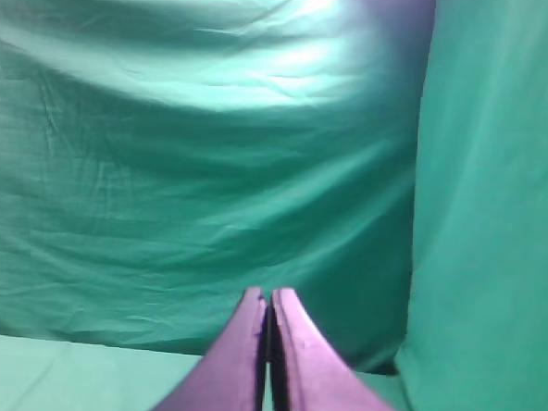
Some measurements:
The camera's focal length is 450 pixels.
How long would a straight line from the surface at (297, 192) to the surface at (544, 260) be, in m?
Approx. 0.347 m
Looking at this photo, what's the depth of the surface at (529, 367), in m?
Approx. 0.380 m
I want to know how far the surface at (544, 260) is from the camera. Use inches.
Approx. 14.2 in
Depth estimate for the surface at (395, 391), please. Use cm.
Approx. 66.8 cm
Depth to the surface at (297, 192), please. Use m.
Approx. 0.654 m
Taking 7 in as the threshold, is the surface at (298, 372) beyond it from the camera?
No
